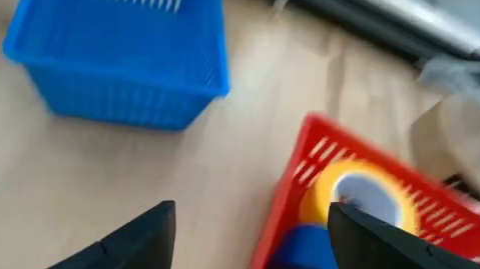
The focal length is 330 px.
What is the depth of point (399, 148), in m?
0.294
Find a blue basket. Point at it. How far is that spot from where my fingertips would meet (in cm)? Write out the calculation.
Where the fingertips would meet: at (256, 217), depth ≈ 10.9 cm
Blue basket: at (122, 51), depth ≈ 24.5 cm
Forward = object depth − fingertip depth = 24.5 − 10.9 = 13.6 cm
Right of the fingertips ≈ -8.8 cm
Down from the fingertips ≈ -10.2 cm
Distance = √(forward² + right² + down²) = √(13.6² + (-8.8)² + (-10.2)²) = 19.1 cm
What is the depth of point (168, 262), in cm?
9.6
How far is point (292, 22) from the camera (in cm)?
34.3
